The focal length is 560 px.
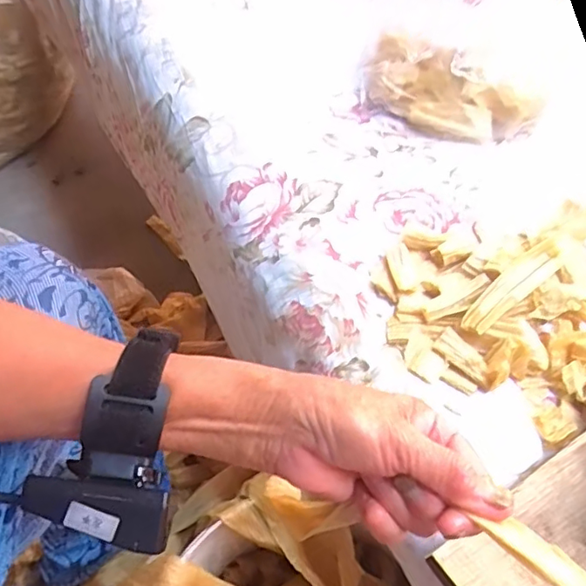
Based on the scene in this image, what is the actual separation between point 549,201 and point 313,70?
0.26 meters

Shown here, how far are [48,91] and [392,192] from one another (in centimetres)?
72.1

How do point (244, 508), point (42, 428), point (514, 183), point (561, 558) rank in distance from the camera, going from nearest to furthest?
point (561, 558)
point (42, 428)
point (244, 508)
point (514, 183)

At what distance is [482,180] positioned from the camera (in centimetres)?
48.0

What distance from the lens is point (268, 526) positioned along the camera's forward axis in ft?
1.40

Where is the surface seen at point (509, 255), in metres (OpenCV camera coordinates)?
(0.158, -0.028, 0.411)

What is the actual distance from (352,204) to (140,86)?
11.38 inches

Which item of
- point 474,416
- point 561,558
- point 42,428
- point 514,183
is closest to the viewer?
point 561,558

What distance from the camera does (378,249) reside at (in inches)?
17.15

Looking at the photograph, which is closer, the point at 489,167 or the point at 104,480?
the point at 104,480

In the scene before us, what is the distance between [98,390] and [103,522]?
66 mm

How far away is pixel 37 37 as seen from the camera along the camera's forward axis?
2.825 ft

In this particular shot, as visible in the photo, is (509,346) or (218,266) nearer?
(509,346)

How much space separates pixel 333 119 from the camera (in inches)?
20.77

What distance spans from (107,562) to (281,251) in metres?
0.36

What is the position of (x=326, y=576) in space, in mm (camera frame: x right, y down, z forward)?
(25, 214, 425)

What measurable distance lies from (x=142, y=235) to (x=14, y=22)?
1.174ft

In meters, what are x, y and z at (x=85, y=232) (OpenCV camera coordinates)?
(-0.341, -0.100, 0.930)

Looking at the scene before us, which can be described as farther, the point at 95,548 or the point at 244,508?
the point at 95,548

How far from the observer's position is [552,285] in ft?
1.30

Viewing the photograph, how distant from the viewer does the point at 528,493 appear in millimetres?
331

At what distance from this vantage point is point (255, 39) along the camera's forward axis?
598 millimetres

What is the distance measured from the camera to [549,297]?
0.40 m
